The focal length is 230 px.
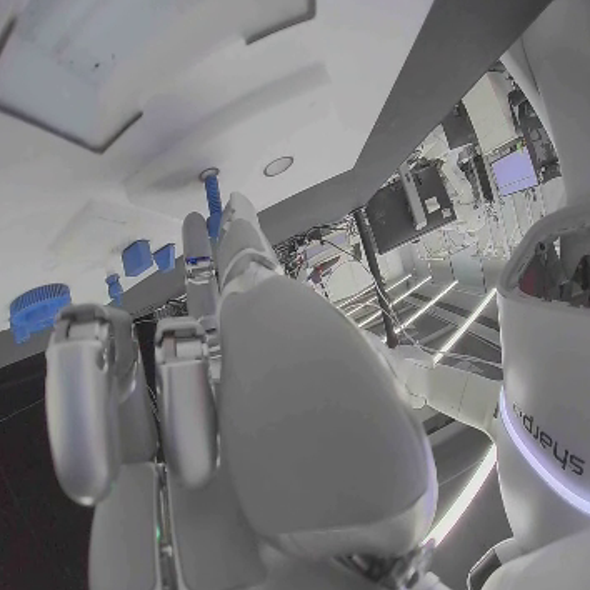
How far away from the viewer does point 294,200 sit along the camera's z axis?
290 mm

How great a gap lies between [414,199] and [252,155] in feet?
4.265

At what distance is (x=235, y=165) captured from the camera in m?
0.122

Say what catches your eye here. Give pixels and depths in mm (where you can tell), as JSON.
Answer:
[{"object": "short blue peg", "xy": [210, 197], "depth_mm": 112}, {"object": "gear", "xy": [40, 309]}]

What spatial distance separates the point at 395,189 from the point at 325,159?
1275mm

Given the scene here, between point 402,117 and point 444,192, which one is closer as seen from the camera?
point 402,117

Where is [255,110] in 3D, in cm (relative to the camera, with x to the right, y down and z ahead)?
(-1.7, -6.6, 8.7)

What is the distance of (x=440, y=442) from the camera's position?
9.368ft

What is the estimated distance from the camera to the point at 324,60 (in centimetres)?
7.5

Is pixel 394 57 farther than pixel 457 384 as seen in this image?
No

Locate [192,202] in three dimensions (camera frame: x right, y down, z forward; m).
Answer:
(-0.069, -0.050, 0.137)

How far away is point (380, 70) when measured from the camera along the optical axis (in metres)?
0.092

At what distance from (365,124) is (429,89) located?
0.059 metres

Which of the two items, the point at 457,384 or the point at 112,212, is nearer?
the point at 112,212

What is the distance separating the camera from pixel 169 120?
6.8 centimetres

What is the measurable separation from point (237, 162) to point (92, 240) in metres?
0.102

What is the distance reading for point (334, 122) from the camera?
128 mm

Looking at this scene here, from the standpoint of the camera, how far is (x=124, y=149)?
6.7cm
